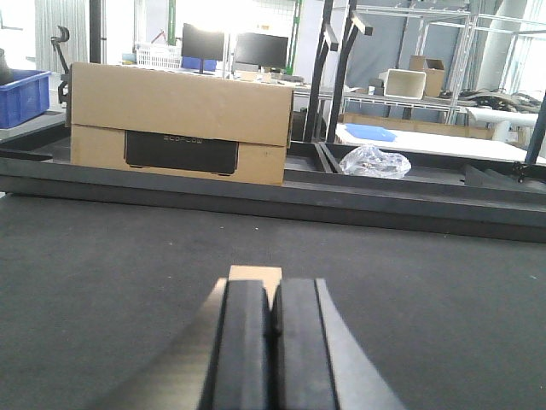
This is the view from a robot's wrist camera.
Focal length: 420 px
[INFO] the surface at x=523, y=196 camera range (inches): 49
[INFO] the surface at x=16, y=342 depth (from camera) (inches): 20
[INFO] extra camera distance the surface at x=339, y=96 compared to the surface at x=220, y=333 (inches): 72
[INFO] the surface at x=502, y=303 to the surface at x=523, y=196 straight line (inches): 25
[INFO] the surface at x=308, y=205 z distance from camera (inches): 38
[INFO] Distance (the surface at x=220, y=333, the surface at x=310, y=278) (inches): 26
[INFO] the surface at x=310, y=278 distance from viewpoint (inches): 29
